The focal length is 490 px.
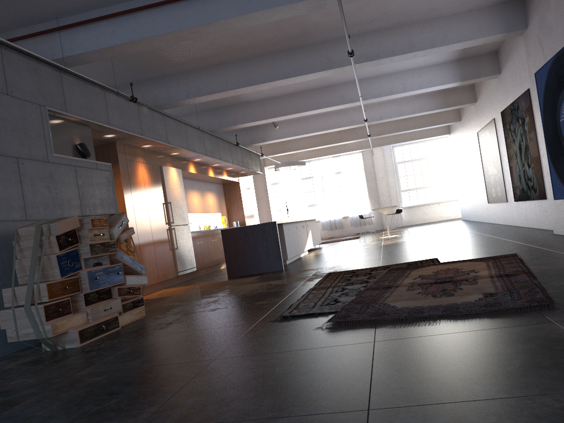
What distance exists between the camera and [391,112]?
46.6 ft

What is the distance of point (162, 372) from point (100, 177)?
4.43 meters

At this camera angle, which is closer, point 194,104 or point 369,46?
point 369,46

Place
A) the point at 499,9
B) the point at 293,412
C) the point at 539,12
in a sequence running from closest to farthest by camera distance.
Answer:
the point at 293,412
the point at 539,12
the point at 499,9

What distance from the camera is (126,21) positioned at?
6221 mm

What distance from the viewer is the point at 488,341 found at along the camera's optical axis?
2.79 meters

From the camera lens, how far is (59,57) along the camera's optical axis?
252 inches

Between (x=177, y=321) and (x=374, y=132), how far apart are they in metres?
13.2

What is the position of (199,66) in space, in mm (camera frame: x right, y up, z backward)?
(-1904, 2847, -8945)

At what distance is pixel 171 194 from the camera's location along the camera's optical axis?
10124 mm

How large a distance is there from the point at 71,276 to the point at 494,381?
435 centimetres

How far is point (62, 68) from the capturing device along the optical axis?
6.22 m

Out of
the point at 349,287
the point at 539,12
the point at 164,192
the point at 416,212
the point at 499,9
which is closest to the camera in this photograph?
the point at 349,287

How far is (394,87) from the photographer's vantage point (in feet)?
37.1

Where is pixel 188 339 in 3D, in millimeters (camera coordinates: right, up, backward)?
(-978, -1007, -4185)

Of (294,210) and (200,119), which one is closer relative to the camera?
(200,119)

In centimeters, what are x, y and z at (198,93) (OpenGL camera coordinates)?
(-196, 240, -910)

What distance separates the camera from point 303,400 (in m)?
2.33

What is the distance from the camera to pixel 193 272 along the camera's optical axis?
10907mm

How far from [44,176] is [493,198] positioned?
11.4 m

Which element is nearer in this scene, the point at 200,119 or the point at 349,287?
the point at 349,287

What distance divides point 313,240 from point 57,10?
9.64 meters

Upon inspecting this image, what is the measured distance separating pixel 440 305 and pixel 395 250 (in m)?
6.25
